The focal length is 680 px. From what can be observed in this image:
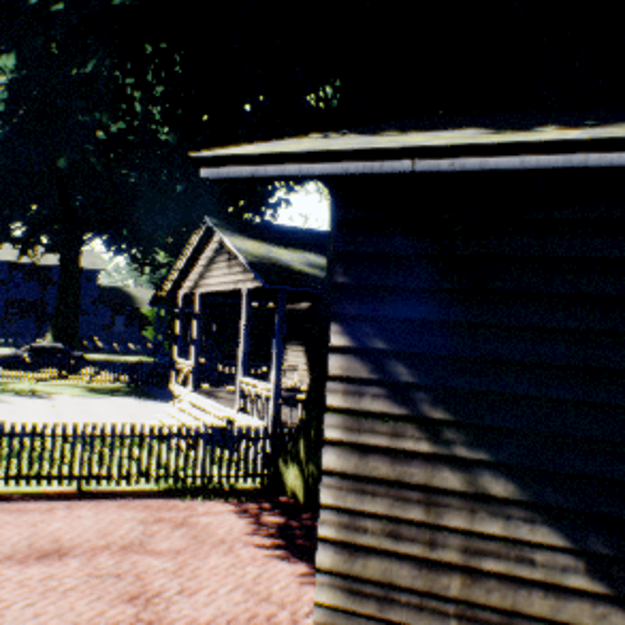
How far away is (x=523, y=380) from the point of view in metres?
4.74

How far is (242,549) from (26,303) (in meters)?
59.5

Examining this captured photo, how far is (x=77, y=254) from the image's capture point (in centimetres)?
4979

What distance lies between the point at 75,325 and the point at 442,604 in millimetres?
48738

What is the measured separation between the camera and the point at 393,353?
16.6ft

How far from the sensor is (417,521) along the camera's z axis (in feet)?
16.3

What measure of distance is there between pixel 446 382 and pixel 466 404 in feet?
0.62

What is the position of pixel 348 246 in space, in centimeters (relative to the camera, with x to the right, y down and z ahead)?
(27, -52, 521)

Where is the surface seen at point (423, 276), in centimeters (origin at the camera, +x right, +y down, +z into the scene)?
(79, -28, 501)

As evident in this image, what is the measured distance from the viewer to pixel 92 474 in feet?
44.7

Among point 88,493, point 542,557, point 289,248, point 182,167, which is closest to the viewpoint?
point 542,557

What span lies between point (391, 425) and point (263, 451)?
10.5m

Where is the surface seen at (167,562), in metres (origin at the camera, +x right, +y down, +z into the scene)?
(-2.10, 3.54, 9.98)

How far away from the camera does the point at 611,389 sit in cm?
456

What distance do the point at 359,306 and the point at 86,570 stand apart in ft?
21.2

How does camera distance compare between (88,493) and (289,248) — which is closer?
(88,493)

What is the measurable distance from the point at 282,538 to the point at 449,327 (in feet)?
25.3

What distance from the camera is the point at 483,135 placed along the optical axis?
425 centimetres

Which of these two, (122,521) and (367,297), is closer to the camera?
(367,297)

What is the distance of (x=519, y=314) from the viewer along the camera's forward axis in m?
4.77

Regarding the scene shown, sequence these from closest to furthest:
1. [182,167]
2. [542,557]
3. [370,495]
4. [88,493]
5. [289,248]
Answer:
[542,557], [370,495], [88,493], [182,167], [289,248]

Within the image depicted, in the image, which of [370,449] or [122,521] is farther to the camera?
[122,521]

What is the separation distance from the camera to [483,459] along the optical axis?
4.82 meters
